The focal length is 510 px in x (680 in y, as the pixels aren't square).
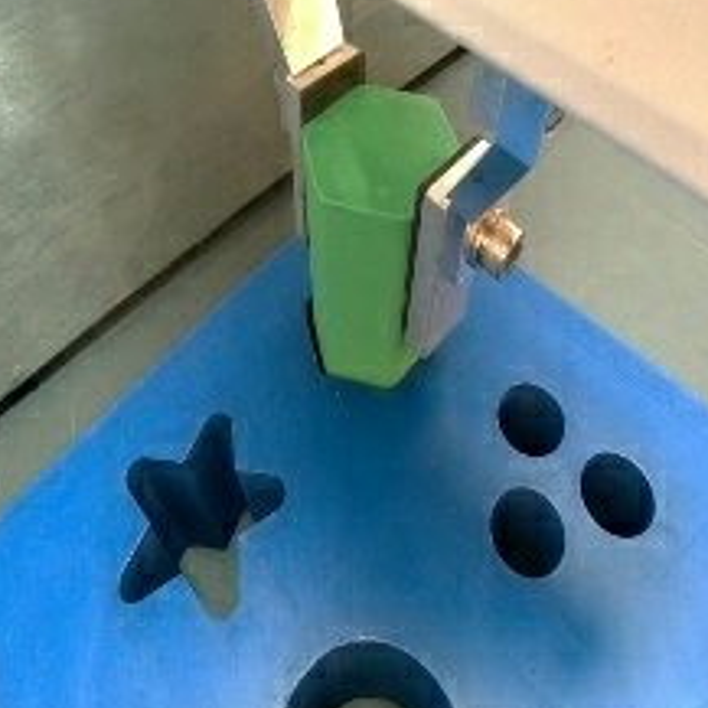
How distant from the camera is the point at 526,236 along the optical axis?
9.98 inches

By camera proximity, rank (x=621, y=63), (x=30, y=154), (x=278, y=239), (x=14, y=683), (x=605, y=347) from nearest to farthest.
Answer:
1. (x=621, y=63)
2. (x=14, y=683)
3. (x=605, y=347)
4. (x=30, y=154)
5. (x=278, y=239)

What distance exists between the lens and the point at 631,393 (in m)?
0.15

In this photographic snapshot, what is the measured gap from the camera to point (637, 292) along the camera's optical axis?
234mm

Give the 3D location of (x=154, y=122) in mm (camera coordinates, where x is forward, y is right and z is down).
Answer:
(240, -94, -82)

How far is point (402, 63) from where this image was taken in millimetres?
305

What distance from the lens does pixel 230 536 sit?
0.18 m

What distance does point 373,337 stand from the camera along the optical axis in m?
0.14

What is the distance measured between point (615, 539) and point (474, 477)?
1.43 inches

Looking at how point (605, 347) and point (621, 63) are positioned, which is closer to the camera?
point (621, 63)

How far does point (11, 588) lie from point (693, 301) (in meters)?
0.27

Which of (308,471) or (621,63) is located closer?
(621,63)

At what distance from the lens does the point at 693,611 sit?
0.12 metres

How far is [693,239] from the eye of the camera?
0.810 feet

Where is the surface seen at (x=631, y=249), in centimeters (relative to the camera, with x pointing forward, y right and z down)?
(24.6, 13.2, -3.7)

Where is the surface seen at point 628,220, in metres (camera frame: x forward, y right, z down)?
(0.256, 0.136, -0.050)

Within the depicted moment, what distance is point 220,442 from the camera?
160mm

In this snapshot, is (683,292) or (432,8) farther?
(683,292)

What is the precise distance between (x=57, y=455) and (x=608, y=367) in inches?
8.23

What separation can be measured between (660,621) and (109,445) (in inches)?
5.97

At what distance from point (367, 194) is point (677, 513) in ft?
0.33

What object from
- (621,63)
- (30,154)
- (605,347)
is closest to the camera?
(621,63)

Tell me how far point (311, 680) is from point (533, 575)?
70 mm
